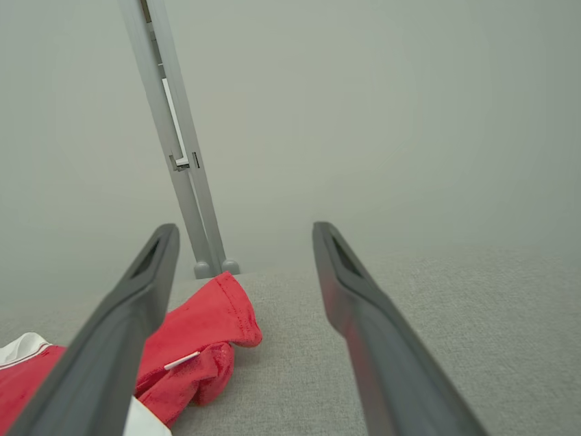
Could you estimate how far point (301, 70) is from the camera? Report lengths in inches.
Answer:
25.2 inches
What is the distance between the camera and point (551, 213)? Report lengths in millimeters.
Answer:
772 millimeters
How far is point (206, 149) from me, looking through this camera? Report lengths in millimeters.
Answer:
690 millimeters
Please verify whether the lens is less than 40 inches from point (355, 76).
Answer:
yes
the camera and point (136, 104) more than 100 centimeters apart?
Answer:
no
